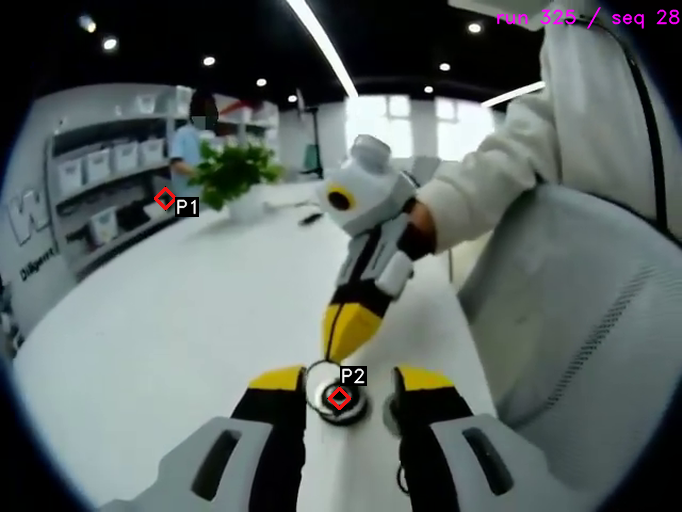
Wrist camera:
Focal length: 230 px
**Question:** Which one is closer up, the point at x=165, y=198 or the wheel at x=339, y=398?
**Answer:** The wheel at x=339, y=398

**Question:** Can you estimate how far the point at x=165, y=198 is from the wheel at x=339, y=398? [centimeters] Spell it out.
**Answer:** Two hundred ninety-five centimetres

